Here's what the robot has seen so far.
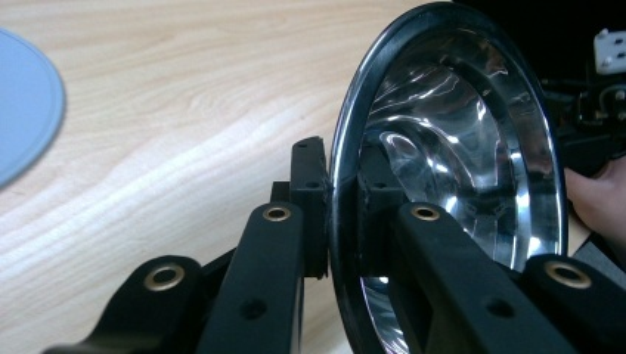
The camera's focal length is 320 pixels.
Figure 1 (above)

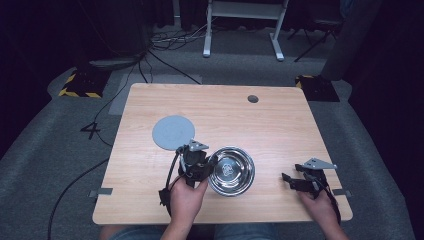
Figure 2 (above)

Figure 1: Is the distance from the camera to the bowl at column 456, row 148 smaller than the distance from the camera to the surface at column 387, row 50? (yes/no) No
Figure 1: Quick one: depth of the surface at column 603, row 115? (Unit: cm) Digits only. 26.7
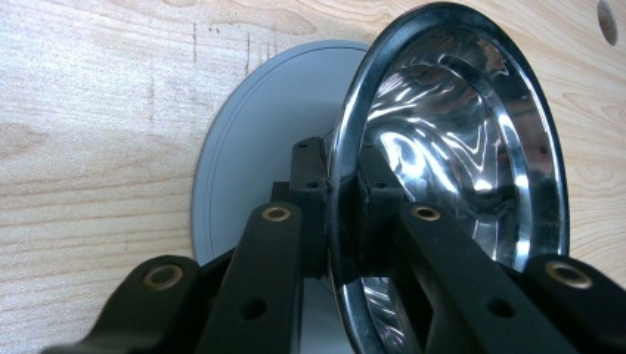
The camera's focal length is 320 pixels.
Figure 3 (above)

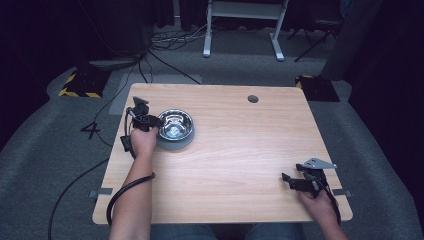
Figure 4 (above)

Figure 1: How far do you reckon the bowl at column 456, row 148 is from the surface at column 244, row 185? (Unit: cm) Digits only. 14.6
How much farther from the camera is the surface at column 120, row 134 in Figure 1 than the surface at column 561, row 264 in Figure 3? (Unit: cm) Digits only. 16.2
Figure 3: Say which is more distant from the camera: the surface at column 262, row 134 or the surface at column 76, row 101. surface at column 262, row 134
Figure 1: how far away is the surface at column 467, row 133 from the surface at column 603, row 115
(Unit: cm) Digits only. 18.8
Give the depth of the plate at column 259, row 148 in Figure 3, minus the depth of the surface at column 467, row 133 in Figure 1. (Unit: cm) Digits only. -5.0
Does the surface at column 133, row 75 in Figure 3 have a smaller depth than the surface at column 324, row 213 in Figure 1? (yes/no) No
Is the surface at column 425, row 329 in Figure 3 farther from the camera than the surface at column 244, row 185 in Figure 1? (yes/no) No
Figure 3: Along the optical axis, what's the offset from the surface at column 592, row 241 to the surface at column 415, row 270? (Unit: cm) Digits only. -19.9
